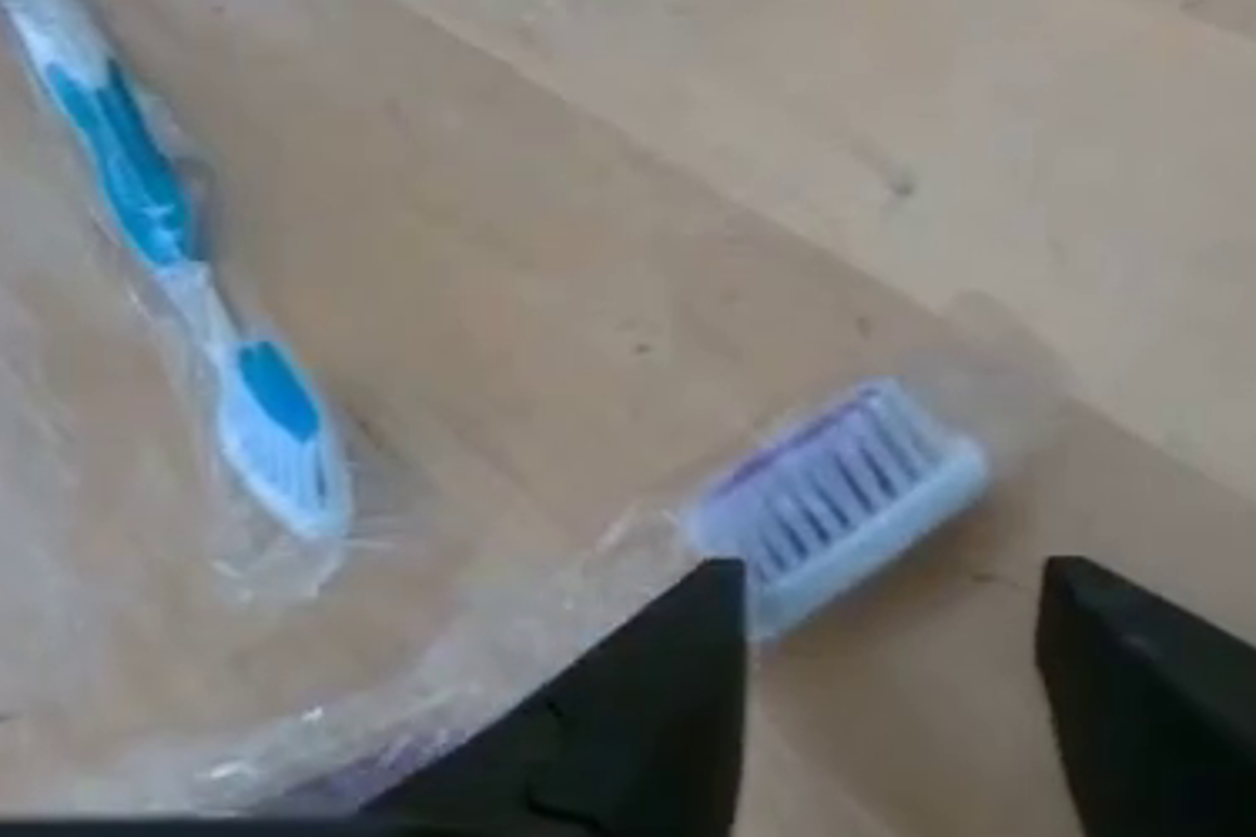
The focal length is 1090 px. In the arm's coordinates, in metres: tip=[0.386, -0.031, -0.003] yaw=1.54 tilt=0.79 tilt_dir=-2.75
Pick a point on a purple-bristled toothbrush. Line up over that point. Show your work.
Purple-bristled toothbrush: pixel (839, 487)
Spot straight below the gripper: (907, 607)
Offset right in the image ≈ -0.005 m
Offset up in the image ≈ 0.013 m
Image right, in the arm's axes = (cos(yaw), sin(yaw)) = (cos(1.54), sin(1.54)) = (0.031, 1.000)
Image up, in the arm's axes = (-sin(yaw), cos(yaw)) = (-1.000, 0.031)
Move = offset right · image right + offset up · image up = -0.005 · (0.031, 1.000) + 0.013 · (-1.000, 0.031) = (-0.013, -0.005) m
Target = tip + move = (0.386, -0.031) + (-0.013, -0.005) = (0.373, -0.036) m
Length of the move = √((-0.013)² + (-0.005)²) = 0.014 m
Lined up before the move (within 0.02 m)? 0.014 < 0.02, so yes
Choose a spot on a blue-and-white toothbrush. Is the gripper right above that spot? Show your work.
Blue-and-white toothbrush: pixel (169, 229)
Spot straight below the gripper: (907, 607)
Offset right in the image ≈ -0.115 m
Offset up in the image ≈ 0.064 m
Image right, in the arm's axes = (cos(yaw), sin(yaw)) = (cos(1.54), sin(1.54)) = (0.031, 1.000)
Image up, in the arm's axes = (-sin(yaw), cos(yaw)) = (-1.000, 0.031)
Move = offset right · image right + offset up · image up = -0.115 · (0.031, 1.000) + 0.064 · (-1.000, 0.031) = (-0.068, -0.113) m
Target = tip + move = (0.386, -0.031) + (-0.068, -0.113) = (0.318, -0.144) m
Length of the move = √((-0.068)² + (-0.113)²) = 0.132 m
Lined up (within 0.02 m)? 0.132 ≥ 0.02, so no
